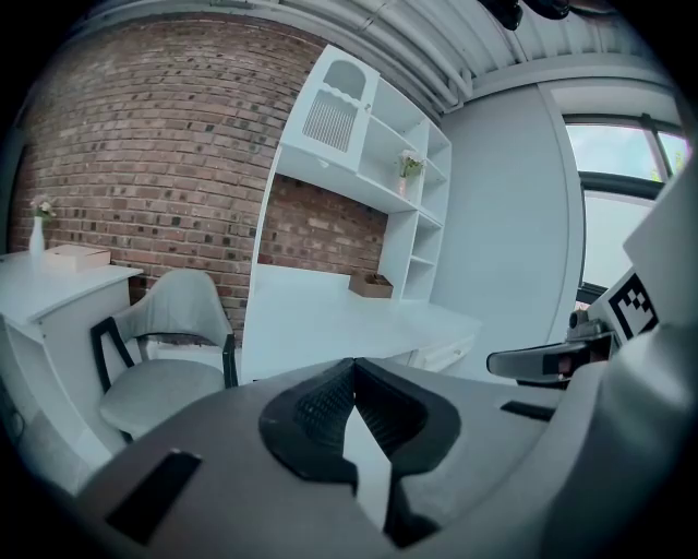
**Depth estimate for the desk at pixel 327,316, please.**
48.2 cm

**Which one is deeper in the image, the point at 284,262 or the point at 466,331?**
the point at 284,262

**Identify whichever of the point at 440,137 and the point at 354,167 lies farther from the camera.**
the point at 440,137

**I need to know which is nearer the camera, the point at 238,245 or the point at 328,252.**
the point at 238,245

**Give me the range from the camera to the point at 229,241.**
67.3 cm

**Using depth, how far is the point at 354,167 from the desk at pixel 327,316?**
55.6 cm

